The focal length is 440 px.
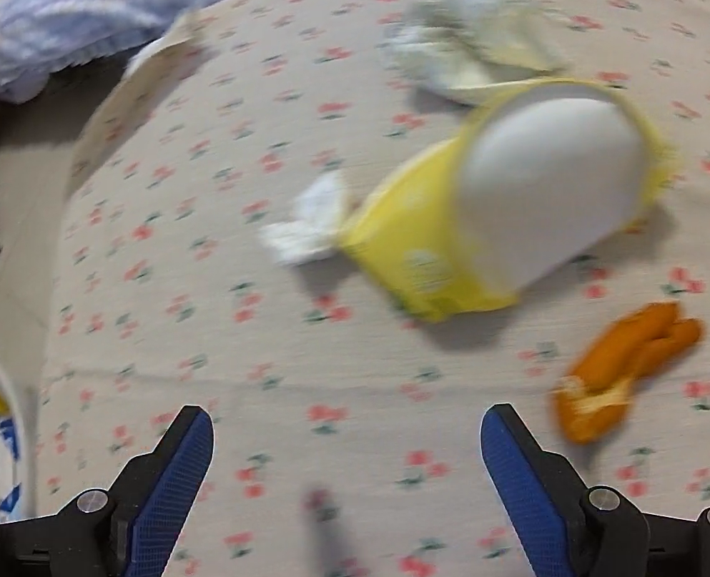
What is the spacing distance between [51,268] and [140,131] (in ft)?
2.157

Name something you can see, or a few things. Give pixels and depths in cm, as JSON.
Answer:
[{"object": "yellow paper cup", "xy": [496, 224], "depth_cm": 12.2}, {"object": "white tissue", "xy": [307, 224], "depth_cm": 18.6}]

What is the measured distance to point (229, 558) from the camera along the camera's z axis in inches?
6.26

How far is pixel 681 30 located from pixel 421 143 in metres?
0.192

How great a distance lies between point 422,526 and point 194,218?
0.615 ft

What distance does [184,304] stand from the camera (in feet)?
0.684

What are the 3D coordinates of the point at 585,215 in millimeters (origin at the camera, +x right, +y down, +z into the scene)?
(76, -24, 131)

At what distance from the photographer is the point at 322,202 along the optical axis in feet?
0.593

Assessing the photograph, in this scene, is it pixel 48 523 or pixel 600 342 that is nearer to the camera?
pixel 48 523

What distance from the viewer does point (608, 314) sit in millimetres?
150

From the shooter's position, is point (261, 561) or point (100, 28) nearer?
point (261, 561)

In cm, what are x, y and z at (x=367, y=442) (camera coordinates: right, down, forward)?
(0.5, 5.9, 16.2)

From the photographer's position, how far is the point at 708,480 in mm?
116

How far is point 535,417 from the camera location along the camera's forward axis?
0.480 feet

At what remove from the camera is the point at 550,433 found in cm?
14.3

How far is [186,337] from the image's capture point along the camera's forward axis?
0.660 feet

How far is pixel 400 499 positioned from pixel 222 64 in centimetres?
28.6

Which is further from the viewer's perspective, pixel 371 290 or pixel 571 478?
pixel 371 290
